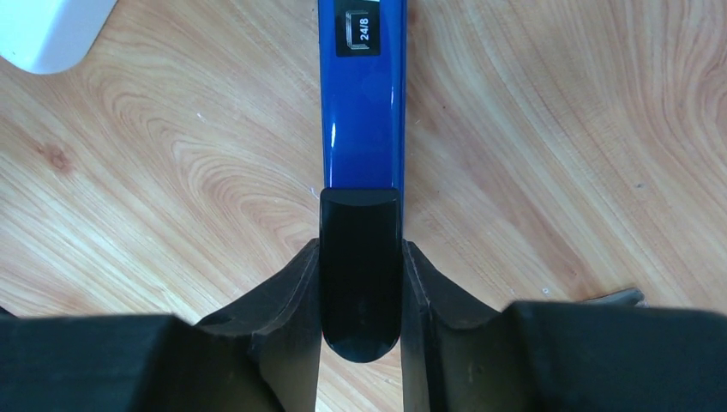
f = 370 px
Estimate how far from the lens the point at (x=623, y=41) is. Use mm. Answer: about 138 millimetres
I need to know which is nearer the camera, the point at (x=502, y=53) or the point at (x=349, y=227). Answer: the point at (x=349, y=227)
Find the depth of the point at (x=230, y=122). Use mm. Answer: about 163 millimetres
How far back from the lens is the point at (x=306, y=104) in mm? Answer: about 157 millimetres
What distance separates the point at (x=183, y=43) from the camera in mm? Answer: about 150 millimetres
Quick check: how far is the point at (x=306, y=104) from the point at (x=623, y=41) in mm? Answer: about 125 millimetres
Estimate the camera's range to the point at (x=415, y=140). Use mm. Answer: about 159 millimetres
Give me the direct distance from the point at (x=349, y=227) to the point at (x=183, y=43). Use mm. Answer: about 106 millimetres
